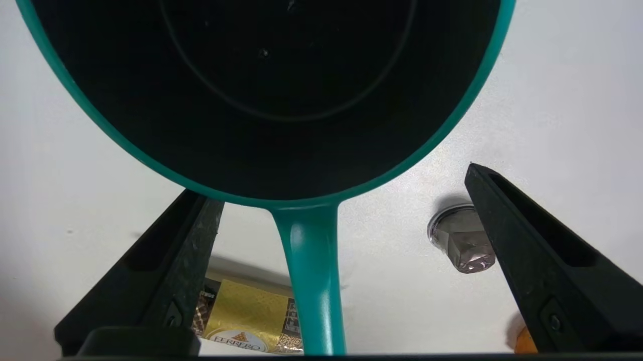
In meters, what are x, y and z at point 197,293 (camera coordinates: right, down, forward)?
(-0.035, 0.031, 0.091)

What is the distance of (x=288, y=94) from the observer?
0.15 metres

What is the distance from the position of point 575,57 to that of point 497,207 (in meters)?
0.10

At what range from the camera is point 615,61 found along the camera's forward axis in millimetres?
145

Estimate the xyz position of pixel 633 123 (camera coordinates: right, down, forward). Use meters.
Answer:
(0.157, -0.030, 0.161)

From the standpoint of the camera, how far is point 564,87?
15.0 centimetres

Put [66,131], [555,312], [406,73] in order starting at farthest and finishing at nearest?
[66,131] > [406,73] > [555,312]

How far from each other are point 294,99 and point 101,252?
0.508ft

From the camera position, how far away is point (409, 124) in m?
0.11

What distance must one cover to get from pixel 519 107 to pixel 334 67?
0.09 metres

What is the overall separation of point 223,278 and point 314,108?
0.12m

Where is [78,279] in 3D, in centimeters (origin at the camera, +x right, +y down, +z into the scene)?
(-15.8, 6.3, 20.8)

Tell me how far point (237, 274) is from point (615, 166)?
22.6 cm

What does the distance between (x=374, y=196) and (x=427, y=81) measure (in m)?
0.08

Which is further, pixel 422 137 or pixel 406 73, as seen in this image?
pixel 406 73

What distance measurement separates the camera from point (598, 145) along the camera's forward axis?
6.56 inches

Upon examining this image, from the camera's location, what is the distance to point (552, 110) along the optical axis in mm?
156

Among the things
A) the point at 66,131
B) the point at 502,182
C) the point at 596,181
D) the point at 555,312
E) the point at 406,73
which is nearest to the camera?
the point at 555,312

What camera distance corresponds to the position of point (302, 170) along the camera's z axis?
0.382 ft

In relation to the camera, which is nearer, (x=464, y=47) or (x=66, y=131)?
(x=464, y=47)

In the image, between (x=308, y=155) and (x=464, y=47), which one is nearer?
(x=464, y=47)

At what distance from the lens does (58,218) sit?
18.3cm

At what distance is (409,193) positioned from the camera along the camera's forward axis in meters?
0.18
